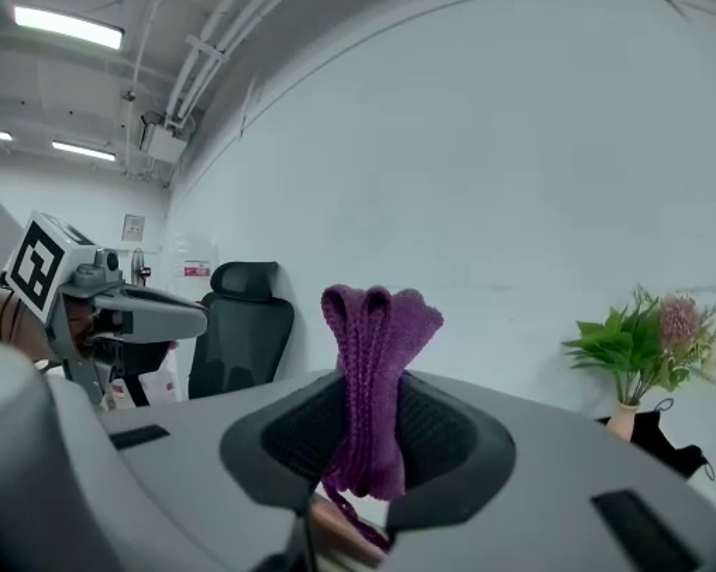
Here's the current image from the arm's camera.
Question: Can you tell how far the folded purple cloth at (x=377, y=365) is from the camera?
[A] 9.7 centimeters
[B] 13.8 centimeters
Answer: [A] 9.7 centimeters

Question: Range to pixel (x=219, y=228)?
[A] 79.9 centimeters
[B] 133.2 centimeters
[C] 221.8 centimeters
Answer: [B] 133.2 centimeters

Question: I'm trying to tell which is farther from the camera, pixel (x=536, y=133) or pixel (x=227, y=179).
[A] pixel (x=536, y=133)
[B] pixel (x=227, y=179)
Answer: [B] pixel (x=227, y=179)

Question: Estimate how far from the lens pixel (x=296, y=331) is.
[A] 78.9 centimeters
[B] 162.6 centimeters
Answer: [A] 78.9 centimeters

